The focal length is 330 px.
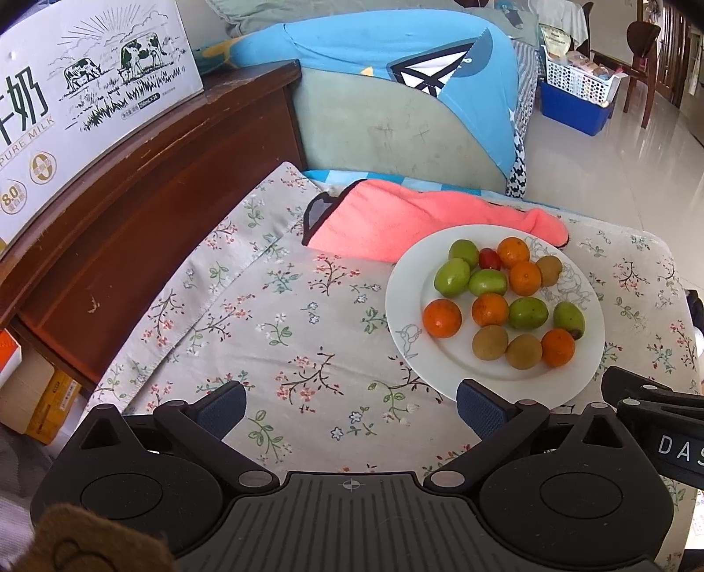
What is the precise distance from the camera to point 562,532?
0.119 feet

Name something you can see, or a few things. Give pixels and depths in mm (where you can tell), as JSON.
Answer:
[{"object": "milk carton box", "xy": [66, 97]}, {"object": "pink towel", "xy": [396, 220], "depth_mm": 336}, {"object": "dark wooden cabinet", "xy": [132, 198], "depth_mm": 254}, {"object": "white plate", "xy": [590, 352], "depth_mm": 221}]

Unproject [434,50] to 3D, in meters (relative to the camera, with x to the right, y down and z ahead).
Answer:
(0.095, -0.296, 0.291)

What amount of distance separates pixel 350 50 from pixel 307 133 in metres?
0.164

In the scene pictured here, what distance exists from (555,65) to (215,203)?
170.6 cm

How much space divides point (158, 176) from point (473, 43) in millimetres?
371

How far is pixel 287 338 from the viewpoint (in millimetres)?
287

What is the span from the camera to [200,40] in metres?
0.500

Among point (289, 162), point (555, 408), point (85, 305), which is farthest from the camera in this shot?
point (289, 162)

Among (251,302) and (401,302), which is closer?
(401,302)

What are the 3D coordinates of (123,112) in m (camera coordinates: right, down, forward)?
(-0.244, -0.204, 0.241)

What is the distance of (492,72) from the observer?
0.926 ft

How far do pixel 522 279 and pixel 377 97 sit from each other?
0.981ft

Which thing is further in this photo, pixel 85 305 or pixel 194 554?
pixel 85 305

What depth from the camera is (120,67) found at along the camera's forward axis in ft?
0.695

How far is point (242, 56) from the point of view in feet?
1.287

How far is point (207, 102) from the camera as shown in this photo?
0.912ft

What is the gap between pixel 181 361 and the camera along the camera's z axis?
0.291 metres
